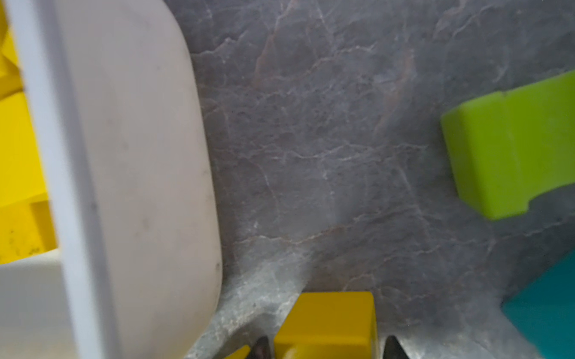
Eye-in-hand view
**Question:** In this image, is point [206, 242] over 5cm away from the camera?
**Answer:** Yes.

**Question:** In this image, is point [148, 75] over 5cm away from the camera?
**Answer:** Yes.

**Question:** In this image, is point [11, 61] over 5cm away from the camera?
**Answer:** Yes.

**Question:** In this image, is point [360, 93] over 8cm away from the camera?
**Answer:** Yes.

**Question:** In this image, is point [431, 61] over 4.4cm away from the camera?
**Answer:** Yes.

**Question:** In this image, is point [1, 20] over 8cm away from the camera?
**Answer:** Yes.

